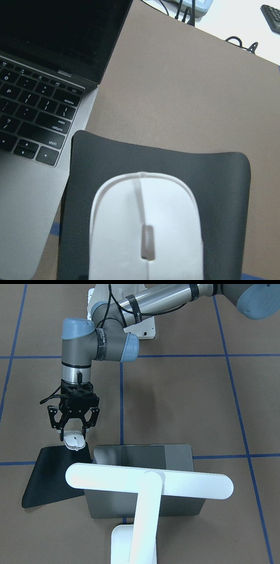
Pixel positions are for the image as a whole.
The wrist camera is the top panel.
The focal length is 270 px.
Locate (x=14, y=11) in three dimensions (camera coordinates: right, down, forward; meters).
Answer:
(-0.110, -0.114, 0.233)

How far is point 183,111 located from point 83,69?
14.0 centimetres

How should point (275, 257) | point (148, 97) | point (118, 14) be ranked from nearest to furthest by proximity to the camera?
point (118, 14) < point (275, 257) < point (148, 97)

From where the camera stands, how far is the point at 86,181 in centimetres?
24.4

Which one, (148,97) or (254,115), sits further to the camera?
(254,115)

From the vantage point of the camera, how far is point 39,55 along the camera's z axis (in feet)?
0.927

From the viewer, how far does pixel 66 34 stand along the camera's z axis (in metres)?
0.245

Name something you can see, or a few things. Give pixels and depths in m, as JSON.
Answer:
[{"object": "mouse", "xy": [145, 228], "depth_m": 0.141}, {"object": "mat", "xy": [171, 163], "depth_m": 0.296}]

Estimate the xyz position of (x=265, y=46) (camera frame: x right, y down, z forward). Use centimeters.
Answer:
(34.9, -26.1, 77.9)

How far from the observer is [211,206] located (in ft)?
0.913

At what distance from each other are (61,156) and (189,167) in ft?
0.458

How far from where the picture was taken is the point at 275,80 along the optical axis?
19.29 inches

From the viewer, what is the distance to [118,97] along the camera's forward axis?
32.4cm

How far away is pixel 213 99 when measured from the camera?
392mm

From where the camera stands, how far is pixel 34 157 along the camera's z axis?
234mm

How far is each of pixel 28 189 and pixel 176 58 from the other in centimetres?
29.5

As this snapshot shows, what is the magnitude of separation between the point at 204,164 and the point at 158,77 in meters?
0.138

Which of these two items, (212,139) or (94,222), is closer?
(94,222)
